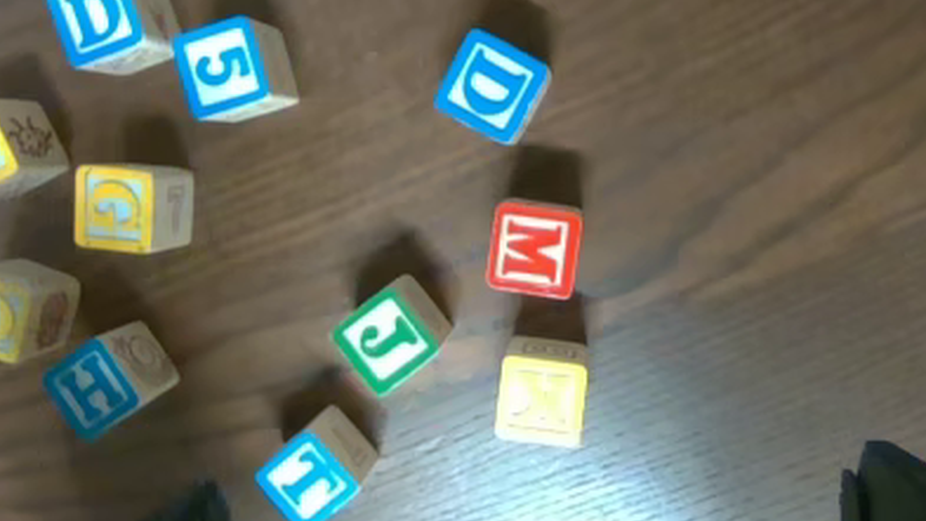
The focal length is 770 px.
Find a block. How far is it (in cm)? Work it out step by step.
Pixel: (309, 482)
Edges: (279, 510), (359, 430)
Size in the image = √((359 − 279)² + (510 − 430)²) = 113 px
Physical size ≈ 4.1 cm
Distance = focal length × physical size / size in the image = 770 × 4.1 / 113 = 27.9 cm
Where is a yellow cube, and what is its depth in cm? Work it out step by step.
Pixel: (545, 378)
Edges: (499, 386), (586, 397)
Size in the image = √((586 − 499)² + (397 − 386)²) = 88 px
Physical size ≈ 3.1 cm
Distance = focal length × physical size / size in the image = 770 × 3.1 / 88 = 27.1 cm
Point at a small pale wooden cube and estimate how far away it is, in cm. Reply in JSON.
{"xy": [17, 295], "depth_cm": 28.7}
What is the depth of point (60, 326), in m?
0.310
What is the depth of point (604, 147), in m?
0.291
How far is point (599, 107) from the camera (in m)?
0.290
